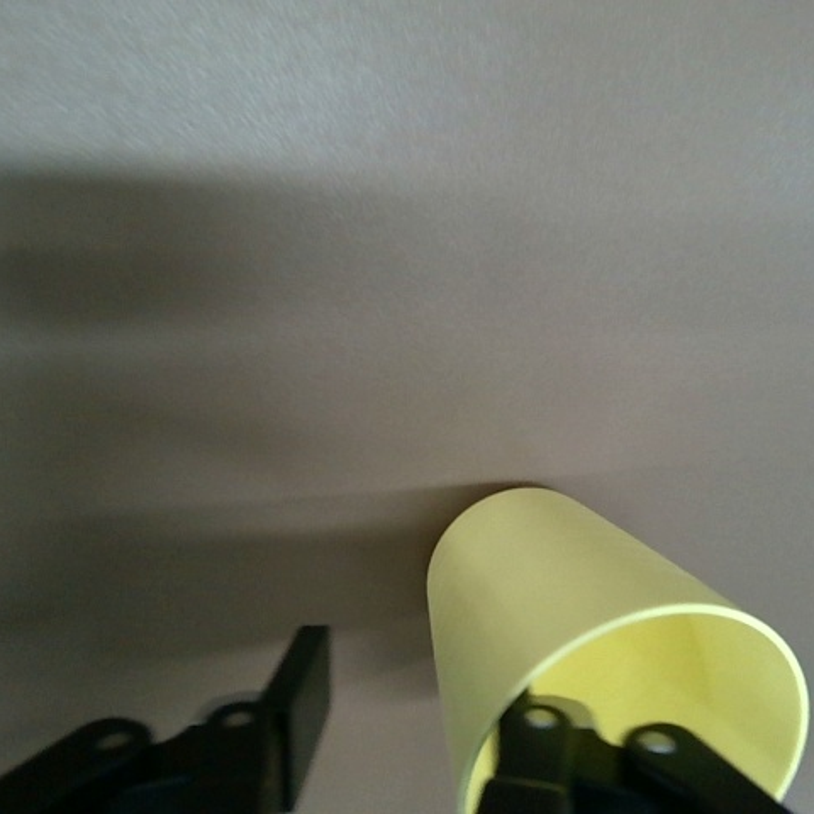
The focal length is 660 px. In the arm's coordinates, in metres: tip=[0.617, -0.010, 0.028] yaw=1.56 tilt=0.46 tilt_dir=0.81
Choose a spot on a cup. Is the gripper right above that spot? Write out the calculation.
Cup: pixel (580, 585)
Where the gripper would land: (378, 592)
Error right in the image ≈ 0.030 m
Error up in the image ≈ 0.035 m
Image right, in the arm's axes = (cos(yaw), sin(yaw)) = (cos(1.56), sin(1.56)) = (0.011, 1.000)
Image up, in the arm's axes = (-sin(yaw), cos(yaw)) = (-1.000, 0.011)
Move = error right × image right + error up × image up = 0.030 × (0.011, 1.000) + 0.035 × (-1.000, 0.011) = (-0.035, 0.030) m
Goal = tip + move = (0.617, -0.010) + (-0.035, 0.030) = (0.582, 0.020) m
Length of the move = √((-0.035)² + 0.030²) = 0.046 m
Lined up (within 0.02 m)? 0.046 ≥ 0.02, so no
